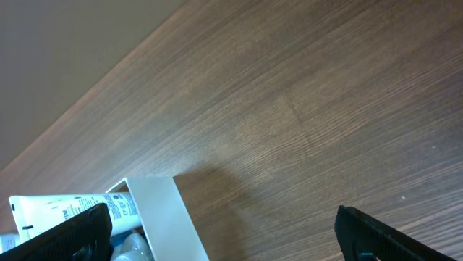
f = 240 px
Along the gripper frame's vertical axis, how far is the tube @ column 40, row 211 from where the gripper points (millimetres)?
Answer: 106 mm down
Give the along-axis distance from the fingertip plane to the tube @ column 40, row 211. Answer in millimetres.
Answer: Approx. 111 mm
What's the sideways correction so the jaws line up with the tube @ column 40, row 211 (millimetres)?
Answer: 196 mm to the left
